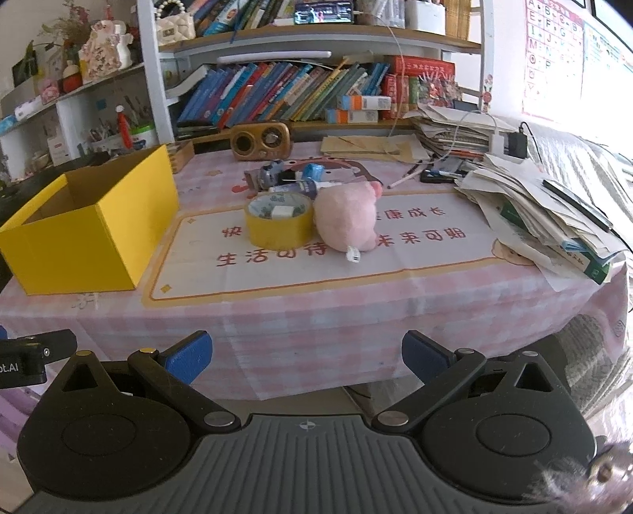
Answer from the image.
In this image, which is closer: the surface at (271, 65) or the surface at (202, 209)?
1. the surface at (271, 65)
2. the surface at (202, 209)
2
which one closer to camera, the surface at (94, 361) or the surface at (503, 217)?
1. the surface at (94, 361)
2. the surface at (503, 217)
1
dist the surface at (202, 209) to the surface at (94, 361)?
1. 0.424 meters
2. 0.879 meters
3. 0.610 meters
1
